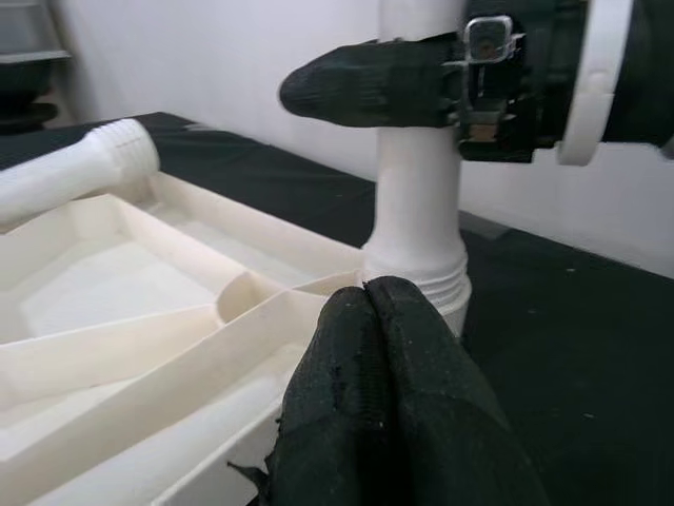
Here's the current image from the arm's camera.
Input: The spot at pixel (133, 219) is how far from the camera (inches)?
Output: 13.8 inches.
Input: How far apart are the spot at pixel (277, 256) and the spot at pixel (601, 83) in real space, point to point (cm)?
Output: 24.5 centimetres.
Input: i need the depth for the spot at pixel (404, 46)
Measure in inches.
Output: 5.8 inches.
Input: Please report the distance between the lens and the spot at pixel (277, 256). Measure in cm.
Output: 32.8 centimetres.
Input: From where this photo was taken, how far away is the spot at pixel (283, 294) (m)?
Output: 0.223 metres.
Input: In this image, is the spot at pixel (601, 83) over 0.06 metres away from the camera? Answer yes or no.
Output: Yes.
